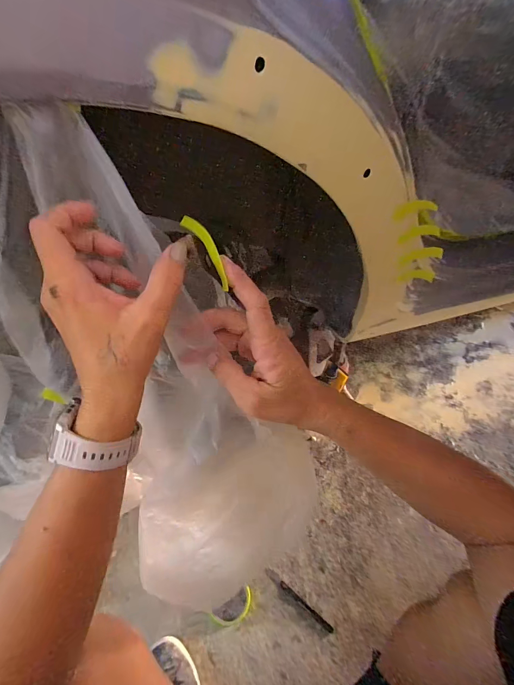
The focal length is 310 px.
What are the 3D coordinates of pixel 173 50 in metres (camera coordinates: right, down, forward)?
(-0.059, -0.205, 0.218)

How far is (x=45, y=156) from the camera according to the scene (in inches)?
9.36

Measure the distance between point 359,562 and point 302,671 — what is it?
8.68 inches

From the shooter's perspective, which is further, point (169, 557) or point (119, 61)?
point (169, 557)

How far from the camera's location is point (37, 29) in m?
0.196

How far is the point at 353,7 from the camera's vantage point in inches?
13.26

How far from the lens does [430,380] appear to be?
1.002 metres

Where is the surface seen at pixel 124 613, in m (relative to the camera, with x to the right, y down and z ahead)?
(-0.281, 0.574, 0.658)

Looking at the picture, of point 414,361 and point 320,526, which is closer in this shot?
point 320,526

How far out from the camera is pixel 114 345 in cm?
21.8

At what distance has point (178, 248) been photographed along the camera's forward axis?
9.25 inches

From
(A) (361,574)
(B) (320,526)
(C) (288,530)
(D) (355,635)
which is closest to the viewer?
(C) (288,530)

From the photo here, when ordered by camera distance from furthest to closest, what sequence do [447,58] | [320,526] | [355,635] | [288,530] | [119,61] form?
[320,526]
[355,635]
[447,58]
[288,530]
[119,61]

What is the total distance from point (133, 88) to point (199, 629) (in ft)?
2.876

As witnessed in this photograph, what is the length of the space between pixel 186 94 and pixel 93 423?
0.255 metres

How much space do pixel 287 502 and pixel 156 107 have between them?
14.69 inches

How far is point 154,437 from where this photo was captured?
18.11 inches

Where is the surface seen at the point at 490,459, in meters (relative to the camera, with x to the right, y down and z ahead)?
(0.622, 0.312, 0.829)

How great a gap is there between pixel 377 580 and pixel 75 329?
793mm

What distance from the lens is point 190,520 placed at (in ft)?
1.357

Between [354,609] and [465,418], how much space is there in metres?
0.591

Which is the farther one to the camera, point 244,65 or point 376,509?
point 376,509

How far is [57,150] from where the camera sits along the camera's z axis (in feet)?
0.778
